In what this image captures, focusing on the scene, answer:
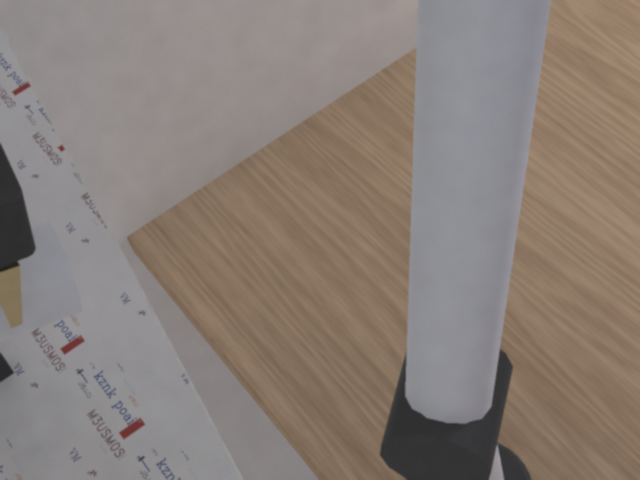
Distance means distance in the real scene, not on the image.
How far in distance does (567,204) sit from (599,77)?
0.166 m

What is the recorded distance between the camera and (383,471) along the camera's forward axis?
1052 millimetres

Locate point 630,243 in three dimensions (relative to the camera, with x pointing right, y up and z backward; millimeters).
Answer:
(280, -3, -1142)

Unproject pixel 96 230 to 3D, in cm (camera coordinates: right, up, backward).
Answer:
(-40.2, 1.7, -228.0)

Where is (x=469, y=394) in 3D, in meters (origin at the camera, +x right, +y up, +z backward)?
(0.096, -0.099, -0.812)

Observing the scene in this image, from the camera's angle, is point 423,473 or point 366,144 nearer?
point 423,473

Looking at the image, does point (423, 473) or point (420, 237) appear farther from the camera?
point (423, 473)

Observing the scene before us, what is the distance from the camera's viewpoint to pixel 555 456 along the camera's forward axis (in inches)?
40.51

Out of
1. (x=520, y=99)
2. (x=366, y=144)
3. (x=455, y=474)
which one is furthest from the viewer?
(x=366, y=144)

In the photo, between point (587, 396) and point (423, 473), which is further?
point (587, 396)

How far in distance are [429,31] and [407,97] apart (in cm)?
74.7

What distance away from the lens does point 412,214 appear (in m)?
0.696

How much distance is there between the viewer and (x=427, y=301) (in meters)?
0.736

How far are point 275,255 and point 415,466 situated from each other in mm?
384

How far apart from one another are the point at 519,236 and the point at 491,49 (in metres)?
0.630

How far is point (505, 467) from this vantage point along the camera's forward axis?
3.259ft

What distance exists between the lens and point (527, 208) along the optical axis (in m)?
1.190

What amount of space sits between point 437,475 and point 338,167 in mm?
461

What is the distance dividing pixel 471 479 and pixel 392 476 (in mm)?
185

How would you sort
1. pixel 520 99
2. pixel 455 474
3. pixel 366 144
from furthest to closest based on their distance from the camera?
pixel 366 144, pixel 455 474, pixel 520 99

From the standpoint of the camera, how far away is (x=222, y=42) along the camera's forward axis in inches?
46.89

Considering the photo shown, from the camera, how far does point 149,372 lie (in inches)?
81.26

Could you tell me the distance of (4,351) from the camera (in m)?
2.152
